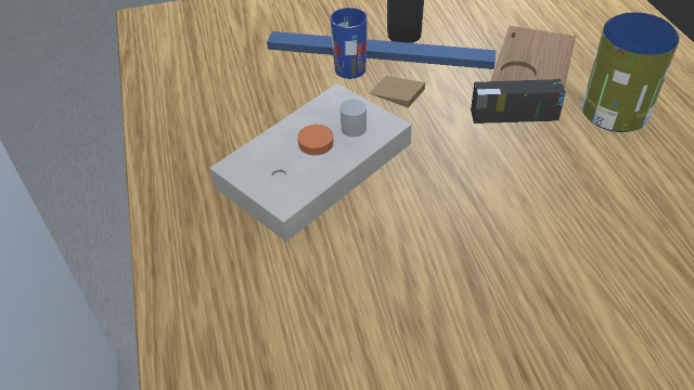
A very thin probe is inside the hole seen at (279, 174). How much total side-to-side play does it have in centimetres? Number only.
1.5
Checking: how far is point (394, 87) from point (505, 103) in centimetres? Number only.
13.8
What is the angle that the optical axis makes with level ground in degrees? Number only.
46
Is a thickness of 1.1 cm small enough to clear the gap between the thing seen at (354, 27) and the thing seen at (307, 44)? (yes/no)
No.
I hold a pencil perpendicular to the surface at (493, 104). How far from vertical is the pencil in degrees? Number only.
90
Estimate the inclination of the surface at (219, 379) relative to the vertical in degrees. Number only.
90
